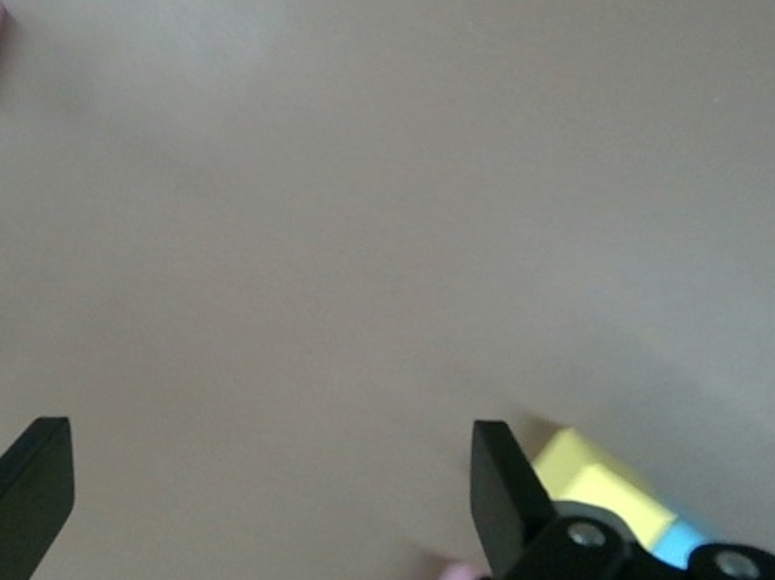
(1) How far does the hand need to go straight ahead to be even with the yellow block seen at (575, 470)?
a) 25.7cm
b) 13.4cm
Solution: a
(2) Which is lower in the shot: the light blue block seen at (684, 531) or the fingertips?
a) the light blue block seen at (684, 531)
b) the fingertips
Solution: a
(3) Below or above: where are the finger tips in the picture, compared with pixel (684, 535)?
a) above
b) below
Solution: a
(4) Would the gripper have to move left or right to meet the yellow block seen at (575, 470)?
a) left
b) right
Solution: b
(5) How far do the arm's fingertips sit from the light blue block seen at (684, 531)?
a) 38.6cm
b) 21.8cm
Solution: a
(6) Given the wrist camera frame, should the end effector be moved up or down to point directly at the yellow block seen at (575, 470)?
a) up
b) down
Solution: b
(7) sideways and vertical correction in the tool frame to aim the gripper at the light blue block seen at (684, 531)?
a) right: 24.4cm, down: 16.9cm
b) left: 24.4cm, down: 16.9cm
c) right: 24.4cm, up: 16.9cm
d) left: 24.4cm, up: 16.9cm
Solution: a
